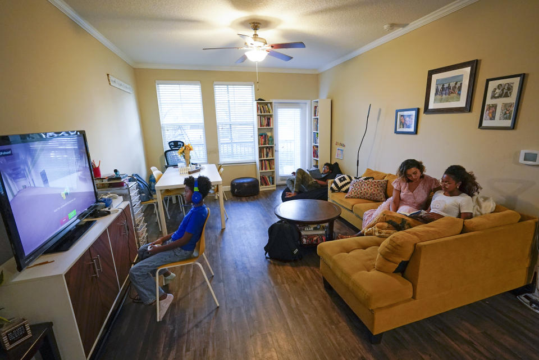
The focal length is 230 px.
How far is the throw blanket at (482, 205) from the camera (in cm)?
213.3
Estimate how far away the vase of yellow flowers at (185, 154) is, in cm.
412.1
